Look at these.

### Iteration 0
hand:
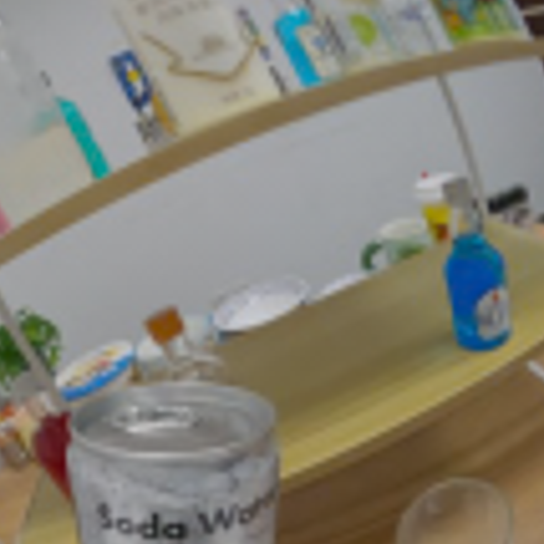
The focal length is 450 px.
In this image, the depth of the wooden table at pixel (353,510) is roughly 355 mm.
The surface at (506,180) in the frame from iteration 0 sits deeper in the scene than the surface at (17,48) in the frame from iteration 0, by 2173 mm.
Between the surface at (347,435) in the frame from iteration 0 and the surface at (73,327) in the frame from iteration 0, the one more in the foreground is the surface at (347,435) in the frame from iteration 0.

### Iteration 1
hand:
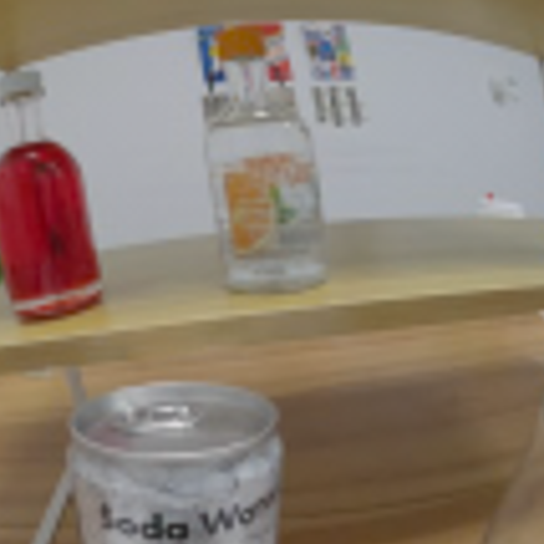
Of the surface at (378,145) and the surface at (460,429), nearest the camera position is the surface at (460,429).
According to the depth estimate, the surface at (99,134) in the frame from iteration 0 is 1804 mm from the camera.
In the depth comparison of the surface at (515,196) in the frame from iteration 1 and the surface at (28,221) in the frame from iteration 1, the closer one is the surface at (28,221) in the frame from iteration 1.
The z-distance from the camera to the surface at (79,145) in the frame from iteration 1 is 1787 mm.
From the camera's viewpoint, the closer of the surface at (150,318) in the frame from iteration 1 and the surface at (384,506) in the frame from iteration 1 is the surface at (150,318) in the frame from iteration 1.
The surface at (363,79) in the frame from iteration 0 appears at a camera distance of 175 mm.
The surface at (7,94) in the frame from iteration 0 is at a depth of 161 mm.
